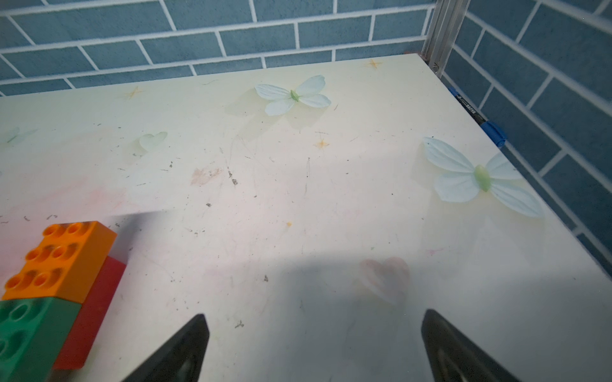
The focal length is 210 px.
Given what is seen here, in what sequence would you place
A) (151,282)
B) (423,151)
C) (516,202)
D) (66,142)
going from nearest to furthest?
(151,282) → (516,202) → (423,151) → (66,142)

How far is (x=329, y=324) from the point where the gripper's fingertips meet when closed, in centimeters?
5.8

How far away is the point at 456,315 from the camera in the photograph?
143mm

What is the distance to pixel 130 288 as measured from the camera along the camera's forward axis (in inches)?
6.37

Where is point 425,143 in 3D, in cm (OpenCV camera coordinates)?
(12.9, -5.7, 23.9)

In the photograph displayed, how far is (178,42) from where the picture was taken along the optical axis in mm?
341

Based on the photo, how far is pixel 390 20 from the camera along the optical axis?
32.3cm

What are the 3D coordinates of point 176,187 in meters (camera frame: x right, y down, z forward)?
(-0.135, -0.010, 0.220)

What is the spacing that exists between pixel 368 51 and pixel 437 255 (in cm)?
32.7

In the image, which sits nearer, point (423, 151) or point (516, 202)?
point (516, 202)

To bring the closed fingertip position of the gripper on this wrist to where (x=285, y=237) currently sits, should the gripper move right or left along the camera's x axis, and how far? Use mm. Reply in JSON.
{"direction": "left", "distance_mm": 21}

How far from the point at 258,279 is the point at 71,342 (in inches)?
4.46

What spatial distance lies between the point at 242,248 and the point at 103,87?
39.5 cm

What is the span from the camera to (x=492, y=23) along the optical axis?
28.8 centimetres

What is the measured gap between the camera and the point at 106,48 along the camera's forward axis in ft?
1.139

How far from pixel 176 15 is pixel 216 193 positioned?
0.939 ft

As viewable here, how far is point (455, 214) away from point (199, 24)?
41.2 cm

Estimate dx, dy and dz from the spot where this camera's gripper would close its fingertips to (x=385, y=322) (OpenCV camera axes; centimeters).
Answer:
(5.0, 2.6, 4.8)

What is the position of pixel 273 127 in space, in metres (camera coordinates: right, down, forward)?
(-0.043, -0.081, 0.268)

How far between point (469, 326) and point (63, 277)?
0.253m

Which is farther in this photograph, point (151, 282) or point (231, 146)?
point (231, 146)

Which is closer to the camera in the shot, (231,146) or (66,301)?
(66,301)

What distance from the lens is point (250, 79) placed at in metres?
0.345

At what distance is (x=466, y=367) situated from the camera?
0.068 meters

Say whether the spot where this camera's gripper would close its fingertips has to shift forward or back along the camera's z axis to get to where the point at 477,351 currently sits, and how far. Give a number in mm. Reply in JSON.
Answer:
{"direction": "back", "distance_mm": 25}

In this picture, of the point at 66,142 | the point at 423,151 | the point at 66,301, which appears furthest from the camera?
the point at 66,142

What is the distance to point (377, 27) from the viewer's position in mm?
330
